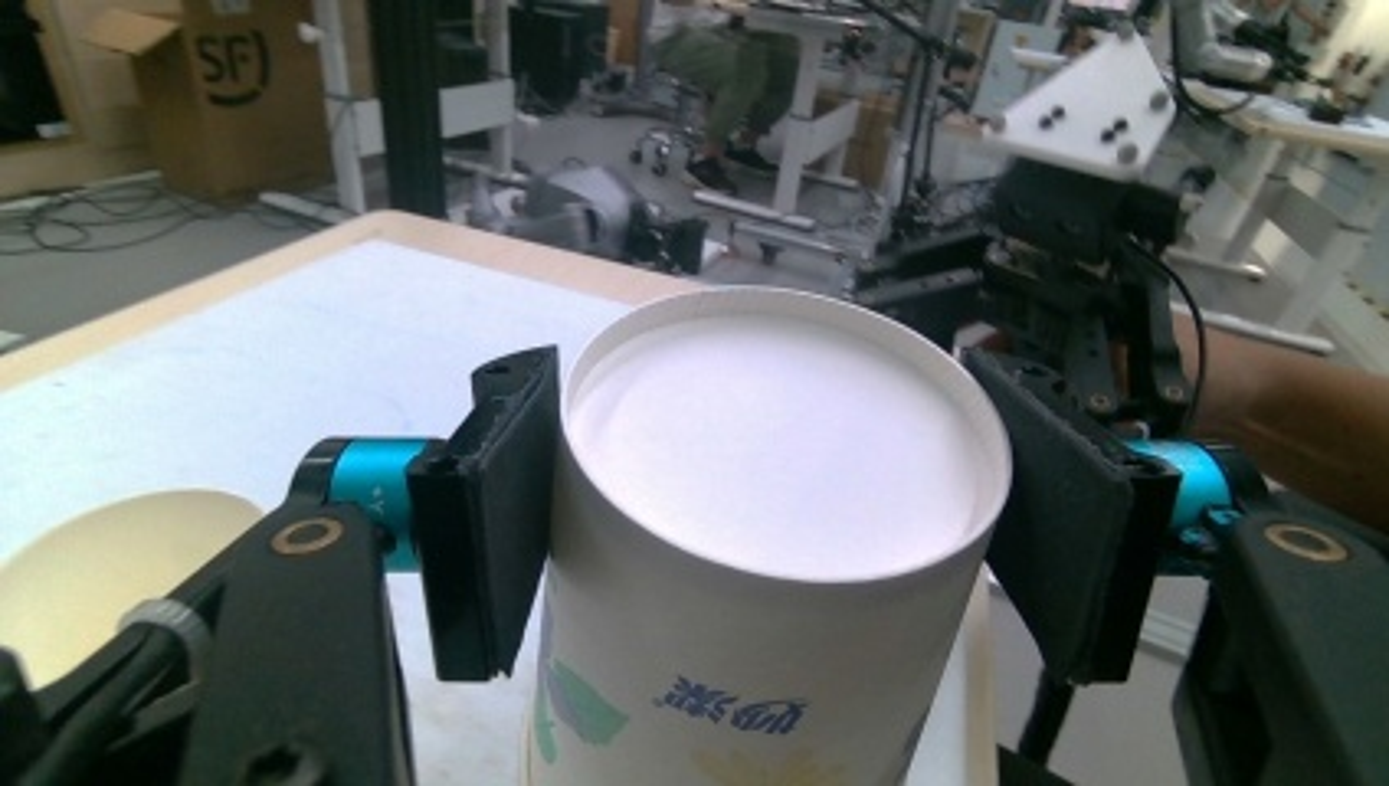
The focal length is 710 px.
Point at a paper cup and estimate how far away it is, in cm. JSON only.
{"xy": [784, 473], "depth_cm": 8.7}
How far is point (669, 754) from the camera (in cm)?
8.5
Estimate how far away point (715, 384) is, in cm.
9.9
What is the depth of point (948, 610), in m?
0.08
